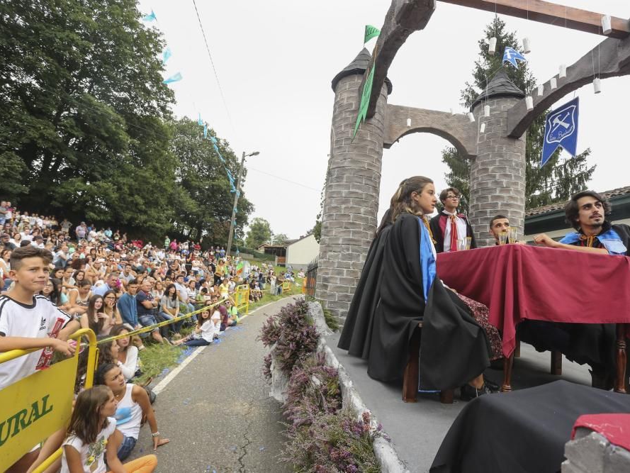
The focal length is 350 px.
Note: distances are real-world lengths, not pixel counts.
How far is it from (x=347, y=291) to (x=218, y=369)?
117 inches

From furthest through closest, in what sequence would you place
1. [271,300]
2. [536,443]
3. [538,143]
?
1. [271,300]
2. [538,143]
3. [536,443]

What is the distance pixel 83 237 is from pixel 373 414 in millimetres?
21057

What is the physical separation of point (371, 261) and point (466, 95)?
55.3 ft

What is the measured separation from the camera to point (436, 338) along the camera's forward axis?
2.64m

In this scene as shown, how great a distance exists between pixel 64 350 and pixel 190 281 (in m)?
10.00

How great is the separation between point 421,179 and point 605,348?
2228mm

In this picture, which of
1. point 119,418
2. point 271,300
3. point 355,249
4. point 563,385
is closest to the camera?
point 563,385

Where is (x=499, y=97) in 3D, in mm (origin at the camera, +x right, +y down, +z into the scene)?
(3793, -2841, 6989)

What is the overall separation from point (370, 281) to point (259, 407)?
9.86 feet

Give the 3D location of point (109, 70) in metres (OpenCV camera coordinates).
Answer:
(-13.51, -10.93, 23.68)

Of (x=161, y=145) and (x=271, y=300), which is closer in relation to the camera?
(x=271, y=300)

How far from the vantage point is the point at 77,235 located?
19.5 m

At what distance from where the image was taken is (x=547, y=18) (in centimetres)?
462

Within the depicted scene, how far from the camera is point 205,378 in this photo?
6264 mm

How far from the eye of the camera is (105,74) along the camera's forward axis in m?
23.7

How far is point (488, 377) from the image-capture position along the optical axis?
356 centimetres

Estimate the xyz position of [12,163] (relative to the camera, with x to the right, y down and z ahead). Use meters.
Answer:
(-15.82, -3.82, 19.05)

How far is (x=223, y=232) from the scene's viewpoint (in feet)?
134

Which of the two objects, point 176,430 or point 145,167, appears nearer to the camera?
point 176,430

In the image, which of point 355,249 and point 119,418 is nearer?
point 119,418

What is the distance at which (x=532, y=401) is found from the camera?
1.26 meters

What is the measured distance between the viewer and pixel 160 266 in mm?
14579
